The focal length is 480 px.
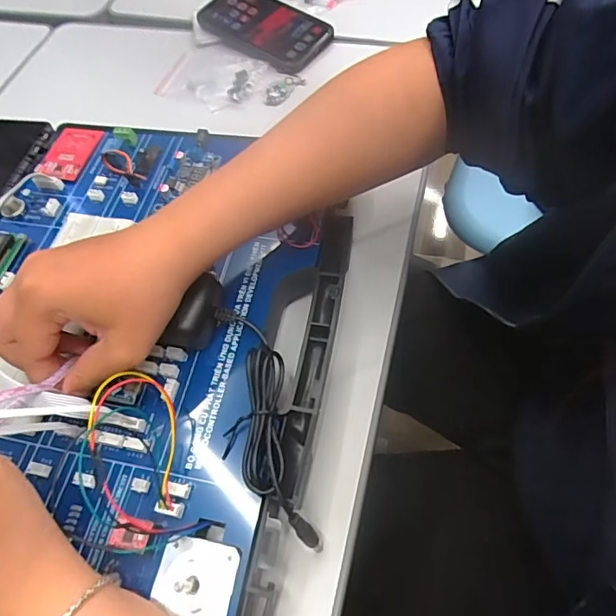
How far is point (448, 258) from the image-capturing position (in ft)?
3.683

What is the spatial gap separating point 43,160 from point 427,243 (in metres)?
0.861

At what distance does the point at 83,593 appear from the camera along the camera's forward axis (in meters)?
0.225

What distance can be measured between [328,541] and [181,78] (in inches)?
18.63

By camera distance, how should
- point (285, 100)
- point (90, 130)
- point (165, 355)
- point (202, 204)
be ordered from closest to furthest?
point (202, 204), point (165, 355), point (90, 130), point (285, 100)

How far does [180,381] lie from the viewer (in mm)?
314

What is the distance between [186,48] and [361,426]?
18.44 inches

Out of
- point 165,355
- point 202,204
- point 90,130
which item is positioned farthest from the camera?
point 90,130

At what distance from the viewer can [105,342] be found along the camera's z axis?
0.263 m

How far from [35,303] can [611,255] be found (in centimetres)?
27.0

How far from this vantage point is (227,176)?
0.287 metres

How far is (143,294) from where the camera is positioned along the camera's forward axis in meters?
0.260

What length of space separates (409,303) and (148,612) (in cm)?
37.7

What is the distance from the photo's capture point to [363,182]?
309mm

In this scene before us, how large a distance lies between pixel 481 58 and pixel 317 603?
32.2 centimetres

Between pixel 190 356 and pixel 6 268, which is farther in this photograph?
pixel 6 268

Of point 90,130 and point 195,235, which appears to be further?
point 90,130

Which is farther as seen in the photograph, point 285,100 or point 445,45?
point 285,100

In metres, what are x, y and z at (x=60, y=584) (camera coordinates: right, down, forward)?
(-0.109, 0.122, 0.221)

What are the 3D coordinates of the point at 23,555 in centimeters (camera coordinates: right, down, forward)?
(-12.3, 10.6, 21.4)

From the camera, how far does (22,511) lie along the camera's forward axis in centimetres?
22.2

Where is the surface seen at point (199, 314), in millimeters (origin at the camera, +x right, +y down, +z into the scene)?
(-69, 3, 308)

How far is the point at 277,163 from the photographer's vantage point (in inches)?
11.10
